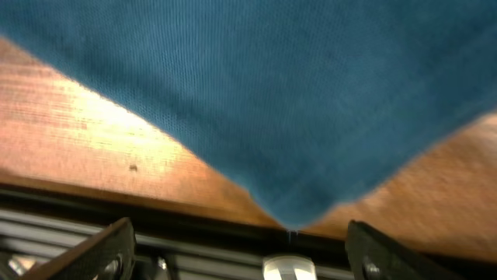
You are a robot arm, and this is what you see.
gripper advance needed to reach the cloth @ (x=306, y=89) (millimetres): 19
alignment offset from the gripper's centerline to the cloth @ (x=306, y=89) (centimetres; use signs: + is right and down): 2, -5
